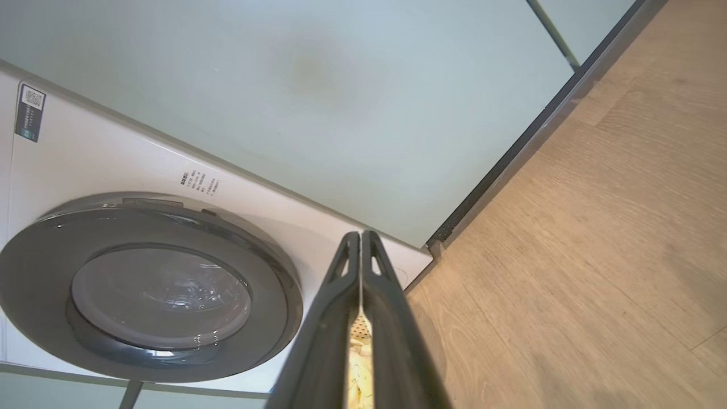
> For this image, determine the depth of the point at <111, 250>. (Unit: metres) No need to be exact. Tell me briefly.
The range from the camera to the point at <111, 250> is 0.42 m.
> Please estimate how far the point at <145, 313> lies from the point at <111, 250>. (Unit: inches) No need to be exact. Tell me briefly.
As the crow flies, the point at <145, 313> to the point at <111, 250> is 7 in.
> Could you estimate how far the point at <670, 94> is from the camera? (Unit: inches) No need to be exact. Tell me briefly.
From the lens, the point at <670, 94> is about 16 in away.
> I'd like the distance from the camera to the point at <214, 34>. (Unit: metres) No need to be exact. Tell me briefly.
The estimated depth of the point at <214, 34> from the camera is 0.31 m.
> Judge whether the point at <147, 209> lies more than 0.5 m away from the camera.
no
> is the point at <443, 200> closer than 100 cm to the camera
yes
